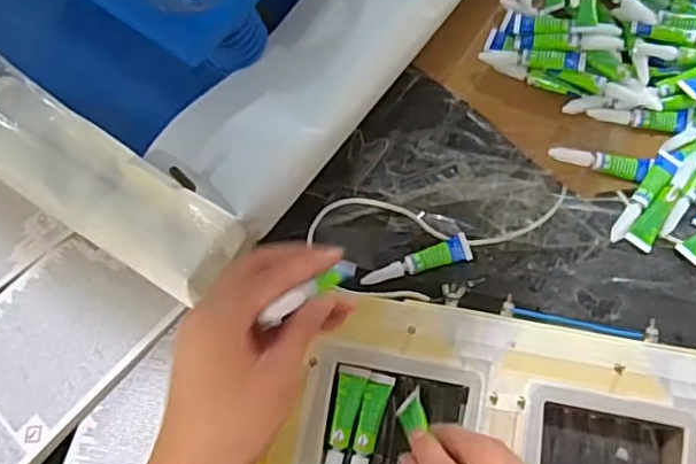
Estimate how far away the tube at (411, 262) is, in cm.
47.2
